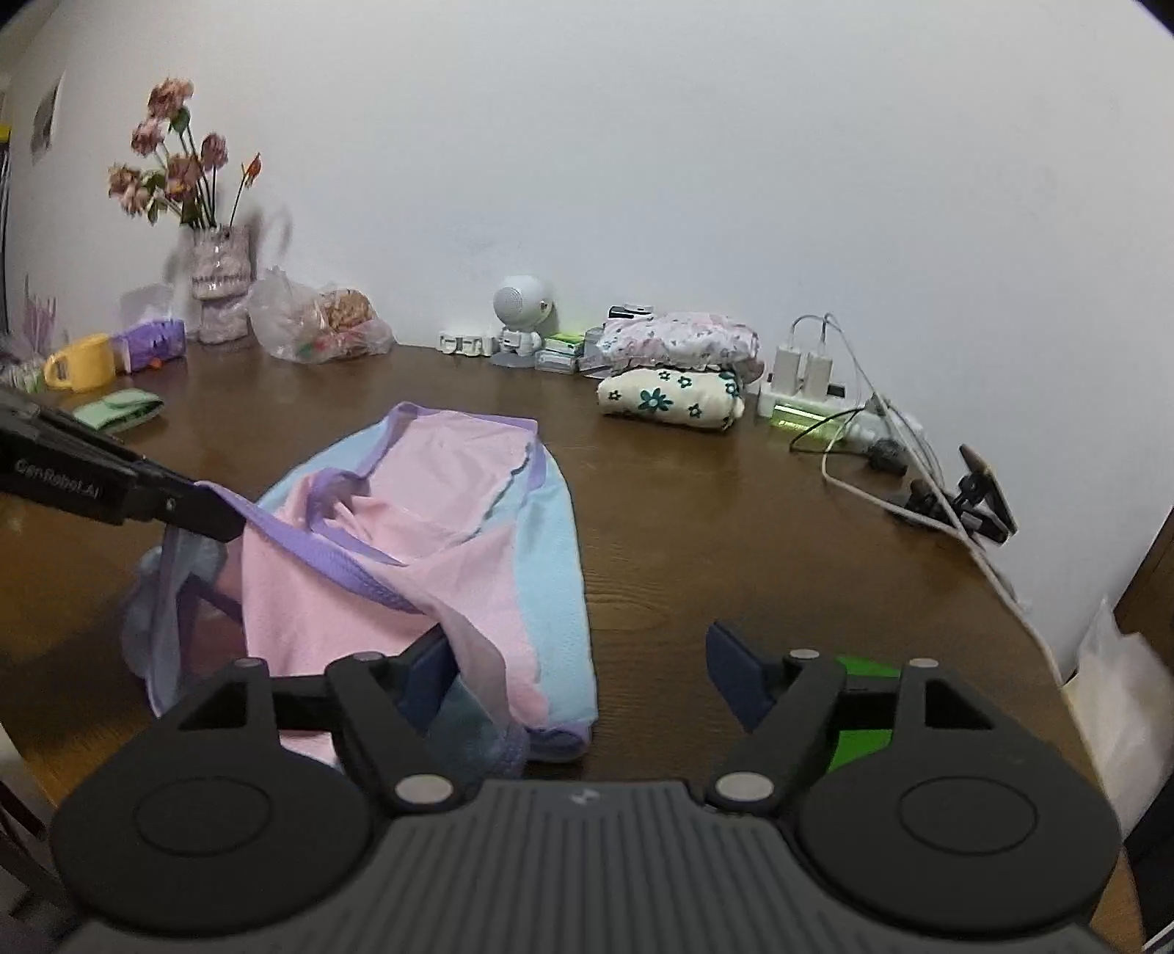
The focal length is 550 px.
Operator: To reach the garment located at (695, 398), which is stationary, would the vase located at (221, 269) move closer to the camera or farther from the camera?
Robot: closer
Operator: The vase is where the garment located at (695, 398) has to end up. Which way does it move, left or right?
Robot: left
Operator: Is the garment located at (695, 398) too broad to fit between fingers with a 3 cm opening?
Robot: yes
